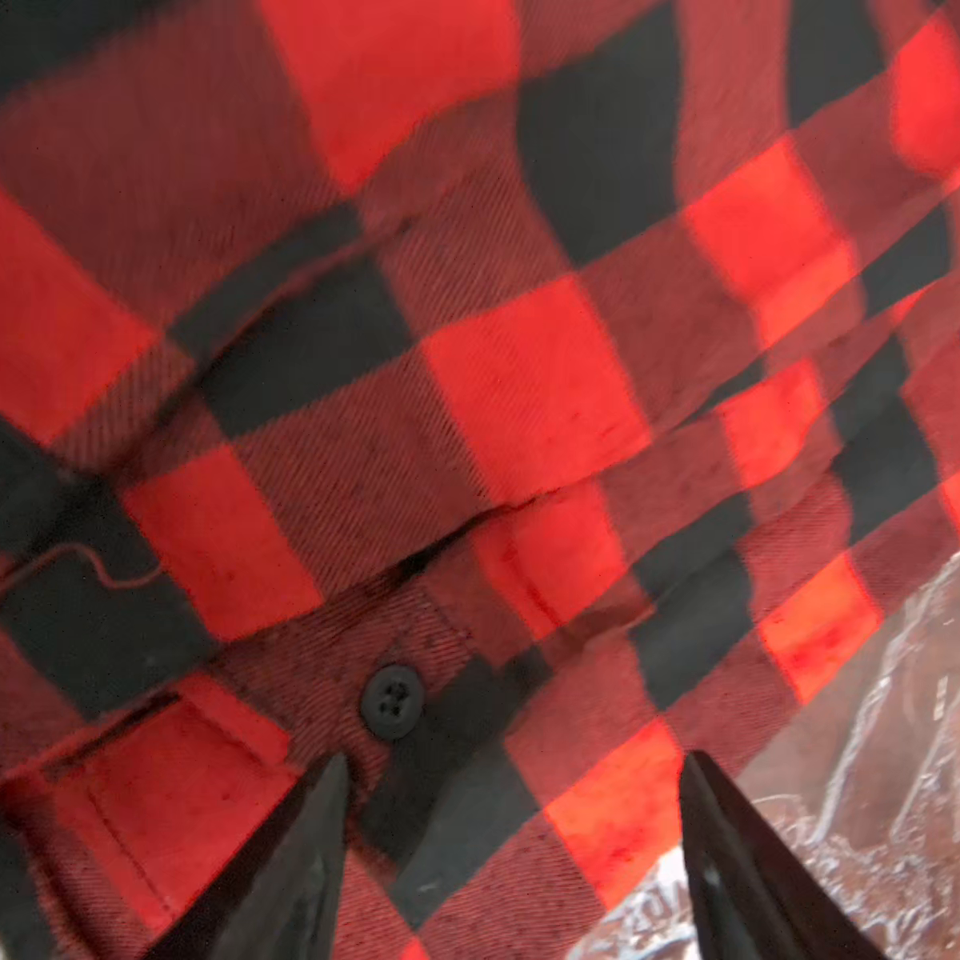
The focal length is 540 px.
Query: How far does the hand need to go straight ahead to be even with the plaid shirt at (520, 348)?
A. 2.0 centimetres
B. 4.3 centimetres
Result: B.
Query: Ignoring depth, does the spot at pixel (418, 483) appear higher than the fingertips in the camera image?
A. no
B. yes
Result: B.
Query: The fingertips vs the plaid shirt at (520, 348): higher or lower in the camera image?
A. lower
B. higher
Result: A.
